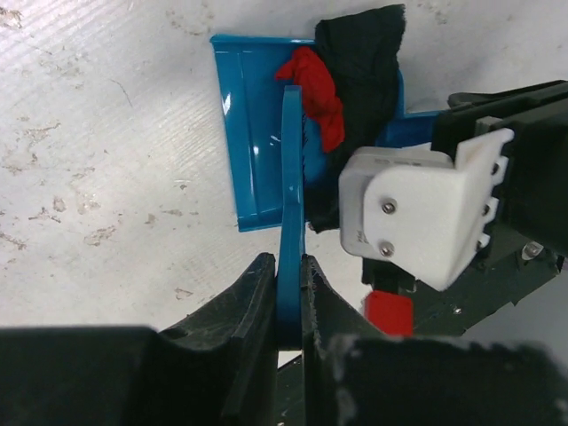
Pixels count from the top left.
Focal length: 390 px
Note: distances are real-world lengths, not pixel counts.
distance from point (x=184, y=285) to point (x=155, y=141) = 12.0 cm
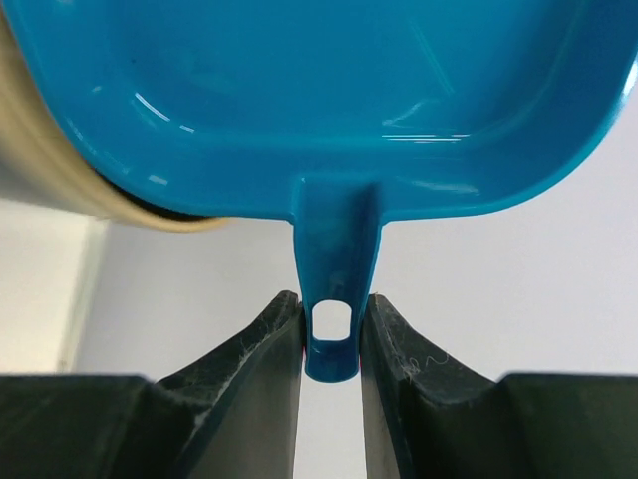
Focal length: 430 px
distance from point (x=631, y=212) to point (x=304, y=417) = 38.1 cm
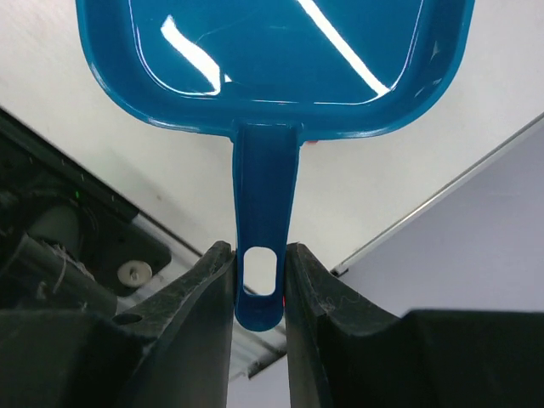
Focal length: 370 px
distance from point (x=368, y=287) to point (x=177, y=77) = 36.4 cm
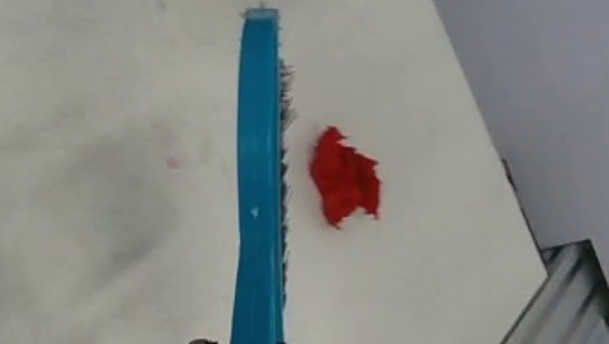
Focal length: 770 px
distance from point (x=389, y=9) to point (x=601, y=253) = 26.9 cm
